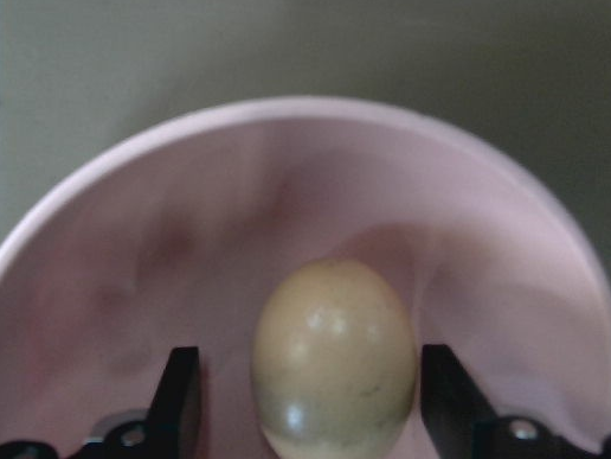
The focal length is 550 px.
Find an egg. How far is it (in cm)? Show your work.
Position in the image: (335, 358)
Endpoints: (251, 359), (417, 359)
Apparent size = 417 − 251 = 166 px
Physical size ≈ 3.8 cm
Depth = focal length × physical size ÷ apparent size = 550 × 3.8 ÷ 166 = 12.6 cm
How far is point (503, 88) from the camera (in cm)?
15.2
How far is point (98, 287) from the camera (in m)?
0.138
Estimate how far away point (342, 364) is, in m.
0.117
